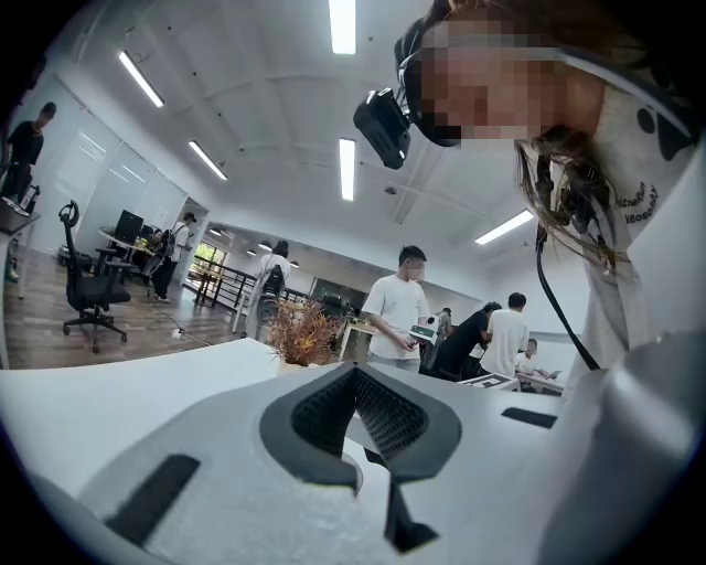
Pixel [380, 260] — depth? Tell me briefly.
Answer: That's 3.82 meters.
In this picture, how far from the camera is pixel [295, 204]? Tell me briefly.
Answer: Roughly 3.97 meters.
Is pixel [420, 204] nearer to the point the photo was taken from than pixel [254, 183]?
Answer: yes
